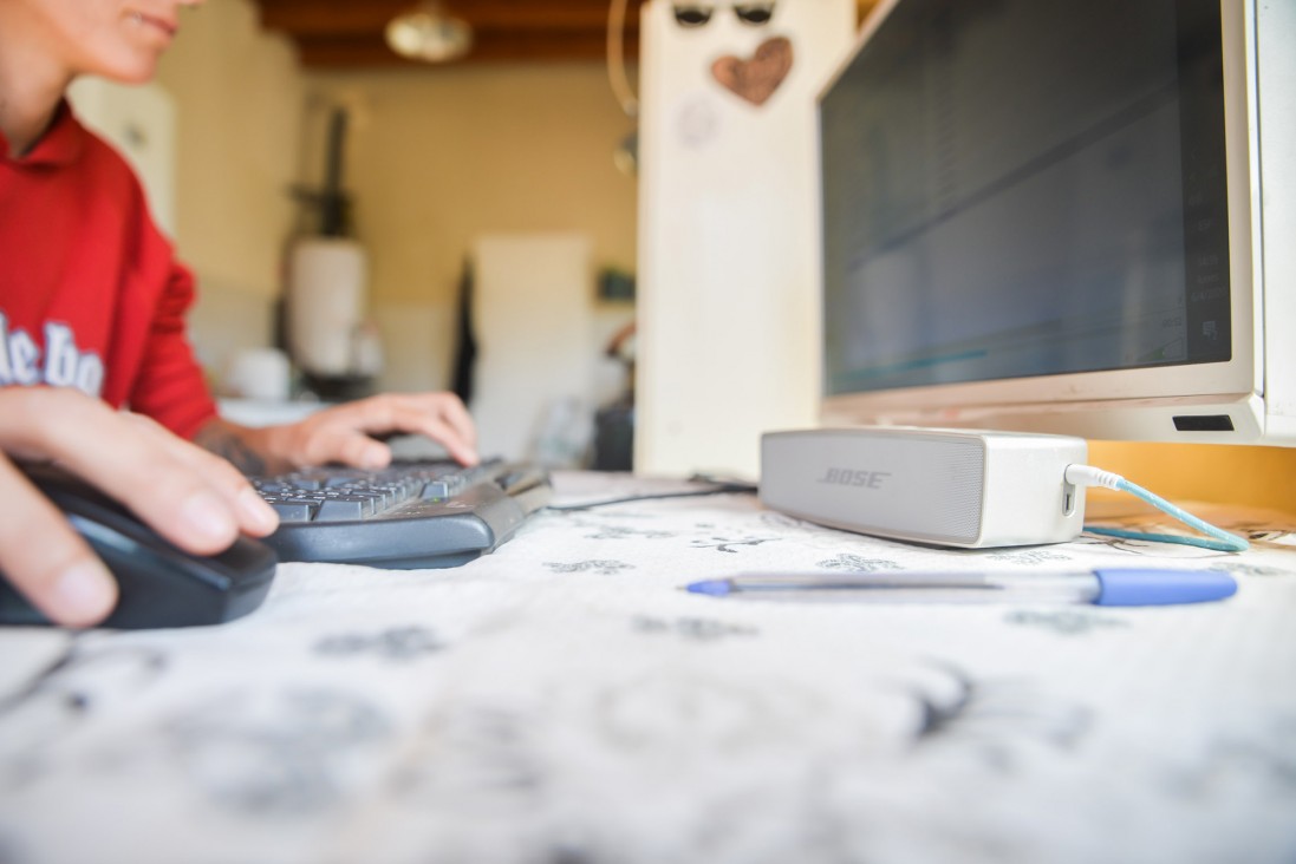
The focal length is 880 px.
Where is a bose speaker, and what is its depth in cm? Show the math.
Position in the image: (929, 483)
Edges: (762, 473), (1083, 493)
Apparent size = sqrt((1083 - 762)^2 + (493 - 473)^2) = 322 px
Physical size ≈ 11.9 cm
Depth = focal length * physical size / apparent size = 880 * 11.9 / 322 = 32.5 cm
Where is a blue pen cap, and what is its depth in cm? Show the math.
Position in the image: (1161, 587)
Edges: (1099, 589), (1237, 584)
Apparent size = sqrt((1237 - 1099)^2 + (589 - 584)^2) = 138 px
Physical size ≈ 3.7 cm
Depth = focal length * physical size / apparent size = 880 * 3.7 / 138 = 23.6 cm
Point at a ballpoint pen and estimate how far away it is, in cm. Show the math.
Position in the image: (984, 588)
Edges: (684, 588), (1237, 584)
Apparent size = sqrt((1237 - 684)^2 + (588 - 584)^2) = 553 px
Physical size ≈ 15.0 cm
Depth = focal length * physical size / apparent size = 880 * 15.0 / 553 = 23.9 cm
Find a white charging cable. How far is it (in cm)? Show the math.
Position in the image: (1160, 504)
Edges: (1066, 475), (1244, 550)
Apparent size = sqrt((1244 - 1066)^2 + (550 - 475)^2) = 193 px
Physical size ≈ 6.9 cm
Depth = focal length * physical size / apparent size = 880 * 6.9 / 193 = 31.5 cm
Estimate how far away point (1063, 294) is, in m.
0.382
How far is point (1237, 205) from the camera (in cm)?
28.9
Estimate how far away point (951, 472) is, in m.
0.311
